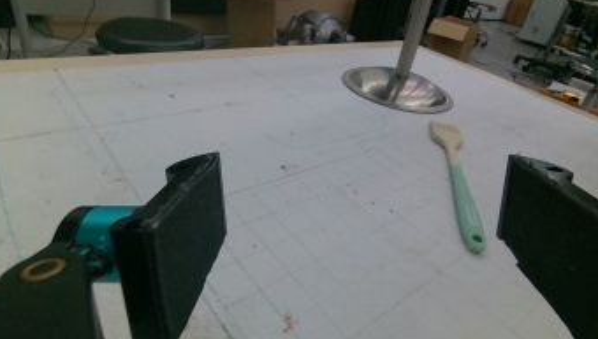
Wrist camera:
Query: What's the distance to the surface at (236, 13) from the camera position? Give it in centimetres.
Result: 216.3 centimetres
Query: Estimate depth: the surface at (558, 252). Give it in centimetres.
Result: 7.5 centimetres
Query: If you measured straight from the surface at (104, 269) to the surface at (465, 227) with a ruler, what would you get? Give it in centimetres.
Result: 24.6 centimetres
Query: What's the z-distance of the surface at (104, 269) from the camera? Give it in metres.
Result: 0.075 metres
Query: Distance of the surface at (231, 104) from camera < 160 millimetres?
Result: no
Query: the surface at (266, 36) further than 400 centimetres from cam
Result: no
